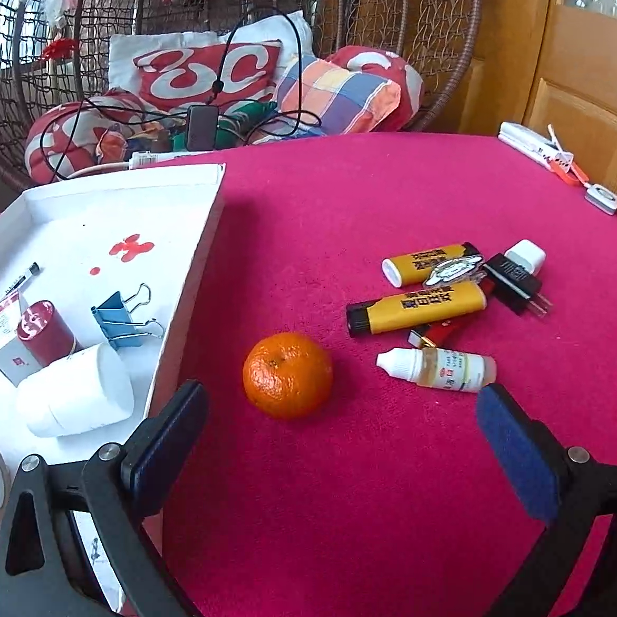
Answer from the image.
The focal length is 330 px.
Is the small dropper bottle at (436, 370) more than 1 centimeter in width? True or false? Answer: True
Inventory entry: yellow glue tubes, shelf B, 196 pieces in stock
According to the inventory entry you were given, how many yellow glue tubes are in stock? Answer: The entry lists 196 pieces in stock.
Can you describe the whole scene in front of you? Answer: A table with a bright magenta cover holds an orange fruit, two yellow tubes, a small dropper bottle and a few other small items, with a white box of odds and ends on the left. My two gripper fingers reach in from the bottom corners. Behind the table are a woven seat piled with cushions and some wooden panelling.
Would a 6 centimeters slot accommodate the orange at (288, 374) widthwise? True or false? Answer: True
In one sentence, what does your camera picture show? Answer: It shows my open gripper over a magenta-covered table with a piece of orange fruit, some small household items and a white box.
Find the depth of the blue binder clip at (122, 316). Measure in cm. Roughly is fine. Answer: About 14 centimeters
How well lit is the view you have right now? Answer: Bright and evenly lit.
